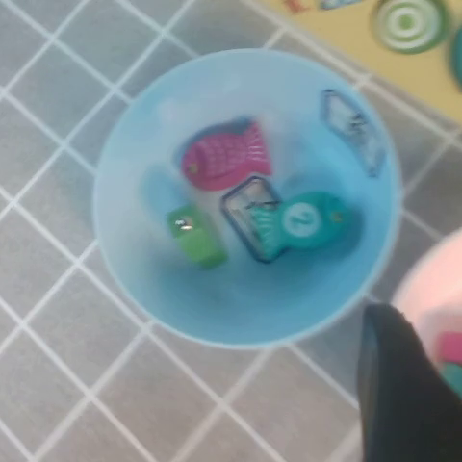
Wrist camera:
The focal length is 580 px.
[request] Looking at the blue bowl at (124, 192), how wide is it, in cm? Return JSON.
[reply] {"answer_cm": 12.3}
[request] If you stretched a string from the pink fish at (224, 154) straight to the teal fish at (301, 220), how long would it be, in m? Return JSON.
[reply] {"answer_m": 0.048}
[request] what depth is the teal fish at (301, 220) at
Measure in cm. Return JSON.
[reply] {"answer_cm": 24.9}
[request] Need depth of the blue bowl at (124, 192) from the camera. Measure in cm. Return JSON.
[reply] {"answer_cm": 25.5}
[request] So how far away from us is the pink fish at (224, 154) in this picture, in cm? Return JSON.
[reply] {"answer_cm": 26.6}
